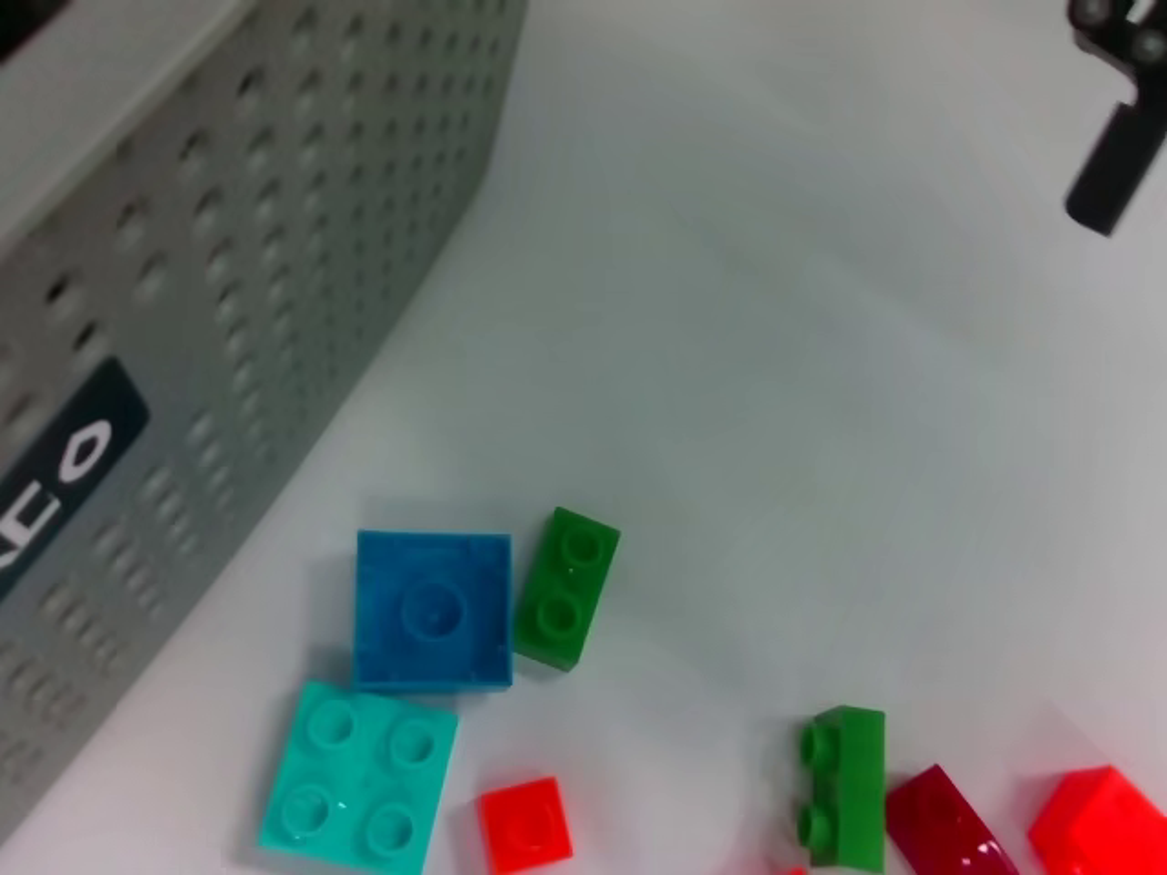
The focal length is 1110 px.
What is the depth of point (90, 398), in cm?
12.3
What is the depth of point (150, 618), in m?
0.191
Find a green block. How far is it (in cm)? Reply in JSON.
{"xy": [568, 582], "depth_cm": 23.3}
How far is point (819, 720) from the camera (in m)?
0.236
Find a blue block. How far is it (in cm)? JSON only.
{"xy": [433, 609], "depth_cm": 22.4}
